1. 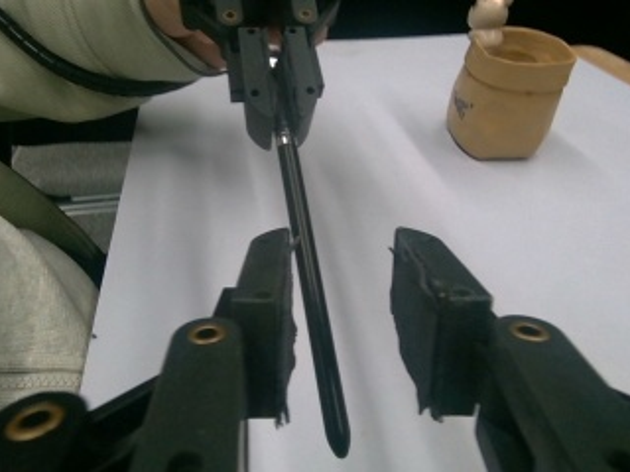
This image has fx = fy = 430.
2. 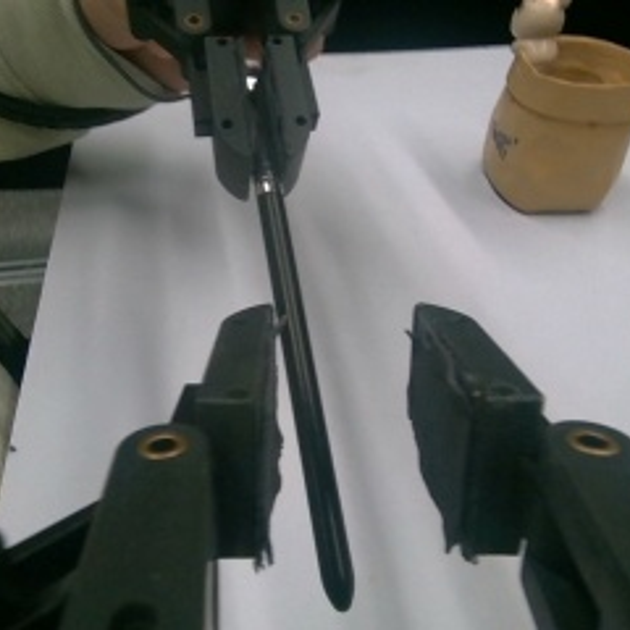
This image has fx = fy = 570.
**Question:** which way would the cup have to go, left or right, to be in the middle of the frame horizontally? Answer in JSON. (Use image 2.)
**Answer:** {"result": "left"}

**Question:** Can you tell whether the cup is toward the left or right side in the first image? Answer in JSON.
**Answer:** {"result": "right"}

